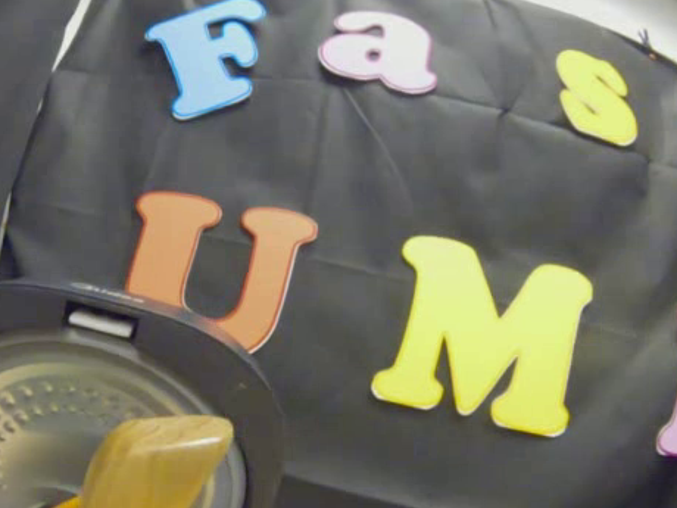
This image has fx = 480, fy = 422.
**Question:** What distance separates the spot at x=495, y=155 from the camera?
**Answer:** ~87.0 centimetres

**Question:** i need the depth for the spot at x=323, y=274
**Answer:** ~80.7 centimetres

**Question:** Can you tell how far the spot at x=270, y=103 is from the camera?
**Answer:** ~89.7 centimetres

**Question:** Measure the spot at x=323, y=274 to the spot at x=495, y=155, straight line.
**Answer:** ~43.7 centimetres

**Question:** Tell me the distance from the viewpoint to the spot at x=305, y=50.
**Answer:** ~93.1 centimetres

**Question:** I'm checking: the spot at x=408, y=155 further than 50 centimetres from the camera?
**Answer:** yes

